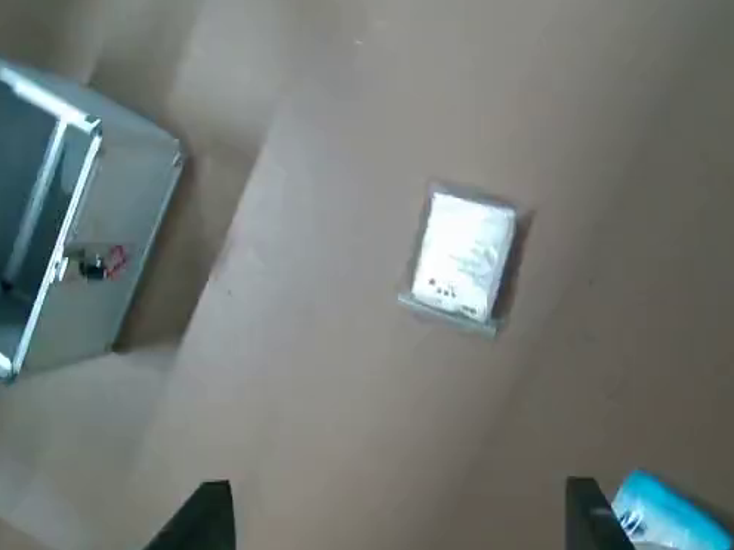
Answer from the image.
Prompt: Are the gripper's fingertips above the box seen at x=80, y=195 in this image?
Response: No.

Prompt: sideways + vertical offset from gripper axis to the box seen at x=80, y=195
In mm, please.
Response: Left by 284 millimetres / up by 90 millimetres.

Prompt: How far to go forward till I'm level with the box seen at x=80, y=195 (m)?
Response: 0.323 metres.

